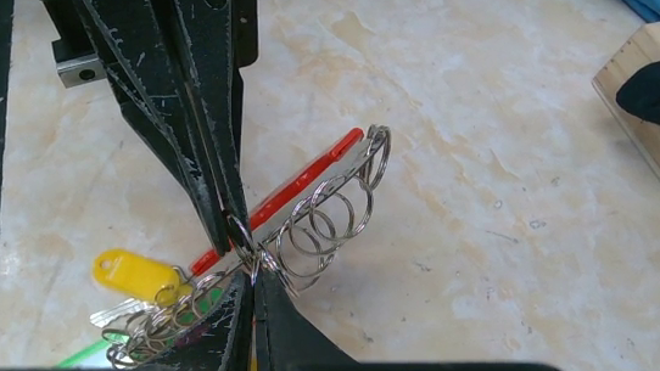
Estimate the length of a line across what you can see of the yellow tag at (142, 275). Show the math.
Actual size ≈ 2.0 cm
Edges: (135, 296), (148, 260)
Size in pixels = √((148 - 135)² + (296 - 260)²) = 38 px
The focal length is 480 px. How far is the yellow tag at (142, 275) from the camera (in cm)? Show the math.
Distance = focal length × actual size / size in pixels = 480 × 2.0 / 38 = 25.3 cm
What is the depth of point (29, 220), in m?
0.266
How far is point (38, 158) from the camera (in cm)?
28.5
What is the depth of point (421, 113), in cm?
32.0
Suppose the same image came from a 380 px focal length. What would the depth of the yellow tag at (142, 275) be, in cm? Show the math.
Distance = focal length × actual size / size in pixels = 380 × 2.0 / 38 = 20.0 cm
